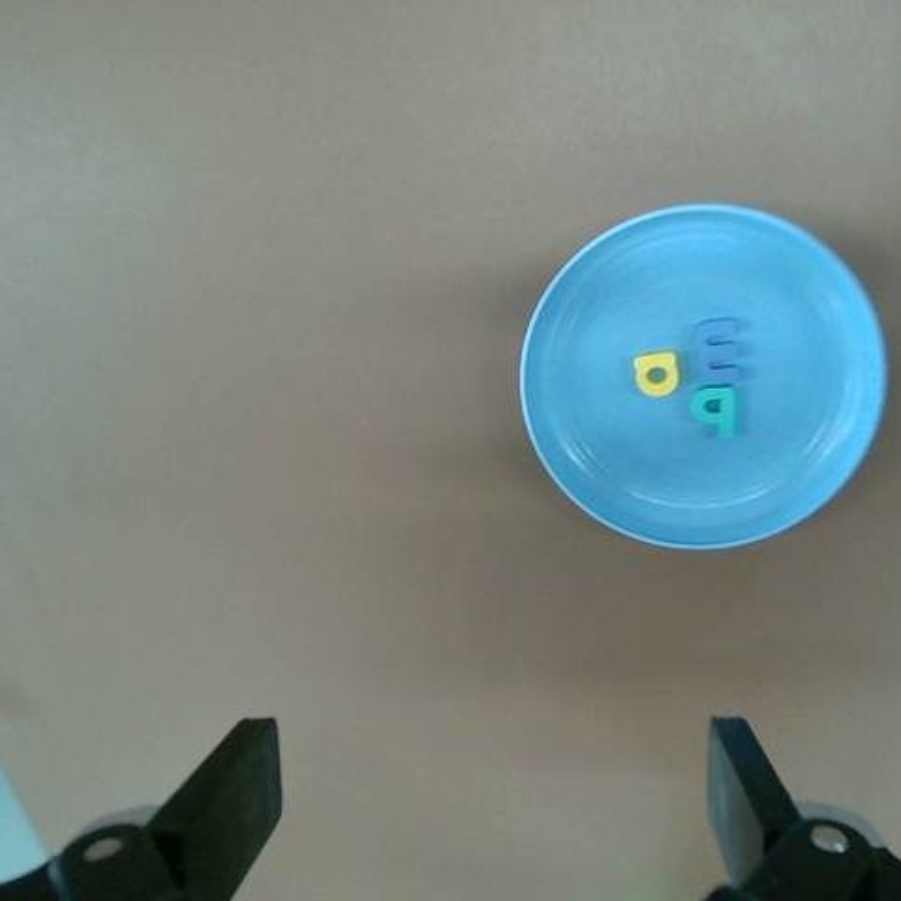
Edge to edge, the blue plate spans 19.5 cm.
Seen from the camera, the blue plate lies at a depth of 40.6 cm.
